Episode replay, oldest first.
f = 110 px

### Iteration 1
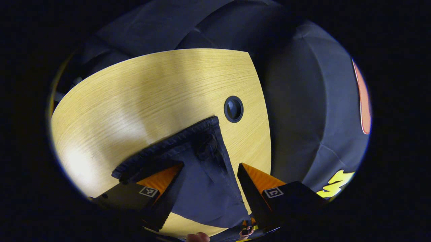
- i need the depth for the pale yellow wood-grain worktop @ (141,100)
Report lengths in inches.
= 4.3
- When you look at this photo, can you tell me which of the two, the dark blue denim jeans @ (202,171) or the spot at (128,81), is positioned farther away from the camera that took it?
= dark blue denim jeans @ (202,171)
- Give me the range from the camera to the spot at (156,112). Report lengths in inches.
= 4.9
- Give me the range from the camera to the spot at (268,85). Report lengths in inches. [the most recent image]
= 11.7
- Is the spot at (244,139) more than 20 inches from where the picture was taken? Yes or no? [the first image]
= no

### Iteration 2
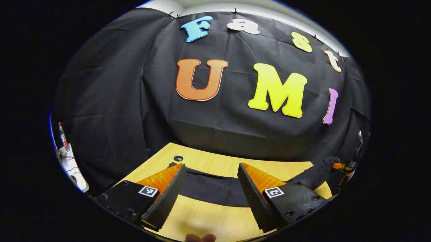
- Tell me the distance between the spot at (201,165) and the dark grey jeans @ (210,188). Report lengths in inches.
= 7.3
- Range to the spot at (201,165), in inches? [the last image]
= 20.7
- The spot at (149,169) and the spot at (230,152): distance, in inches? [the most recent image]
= 19.2
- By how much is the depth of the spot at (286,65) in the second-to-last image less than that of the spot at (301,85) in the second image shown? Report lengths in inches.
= 10.2
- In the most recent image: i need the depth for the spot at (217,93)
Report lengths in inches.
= 23.2
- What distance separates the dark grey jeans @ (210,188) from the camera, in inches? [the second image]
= 14.1
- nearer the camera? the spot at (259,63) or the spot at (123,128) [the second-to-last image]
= spot at (123,128)
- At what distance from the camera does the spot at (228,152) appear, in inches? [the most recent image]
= 26.0
